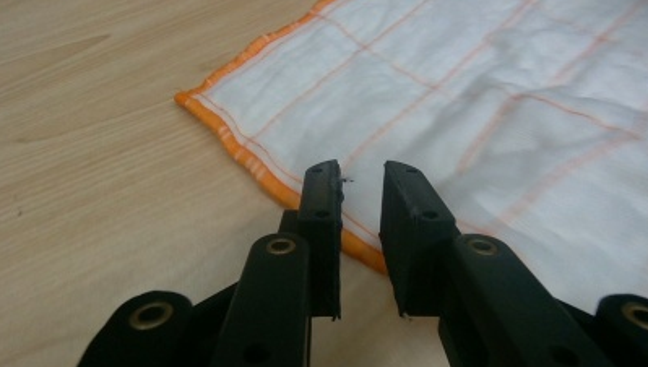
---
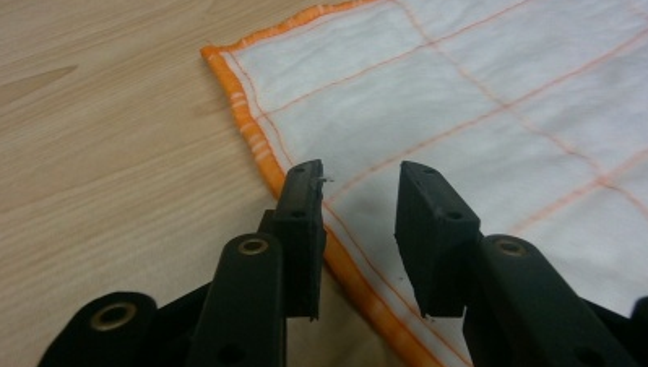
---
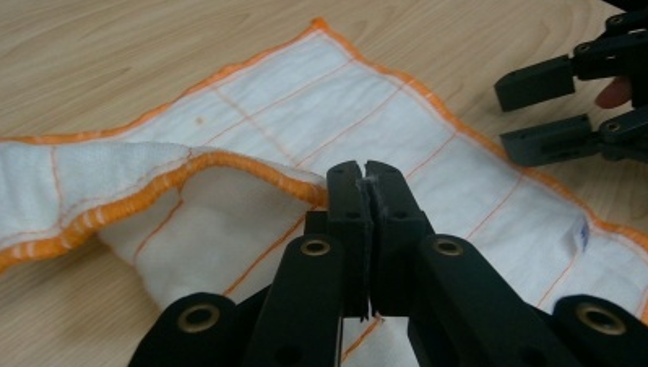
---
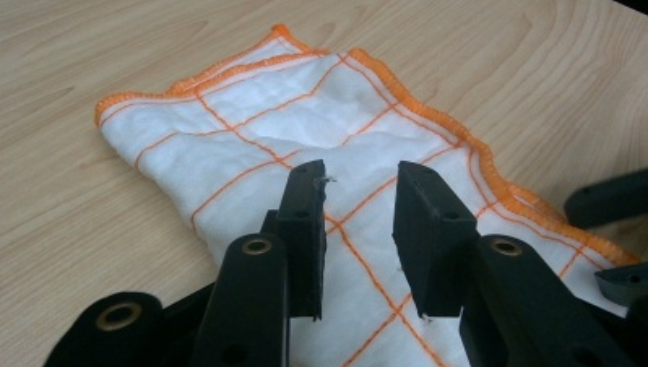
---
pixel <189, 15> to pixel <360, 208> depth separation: 0.09 m
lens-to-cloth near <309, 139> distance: 0.19 m
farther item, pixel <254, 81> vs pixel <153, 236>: pixel <254, 81>
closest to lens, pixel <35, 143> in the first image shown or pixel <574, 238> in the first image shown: pixel <574, 238> in the first image shown
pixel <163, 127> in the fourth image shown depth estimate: 0.17 m
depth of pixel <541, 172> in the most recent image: 0.20 m
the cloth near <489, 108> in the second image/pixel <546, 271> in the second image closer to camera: pixel <546, 271> in the second image
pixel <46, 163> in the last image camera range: 0.18 m
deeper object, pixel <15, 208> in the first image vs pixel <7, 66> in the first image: pixel <7, 66> in the first image
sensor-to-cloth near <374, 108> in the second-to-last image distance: 0.22 m
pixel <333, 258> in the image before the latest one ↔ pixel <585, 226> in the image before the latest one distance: 0.18 m
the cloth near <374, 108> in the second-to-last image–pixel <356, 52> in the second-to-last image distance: 0.06 m
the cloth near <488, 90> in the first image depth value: 0.17 m
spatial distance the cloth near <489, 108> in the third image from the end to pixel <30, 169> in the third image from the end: 0.18 m
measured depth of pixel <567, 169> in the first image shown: 0.15 m
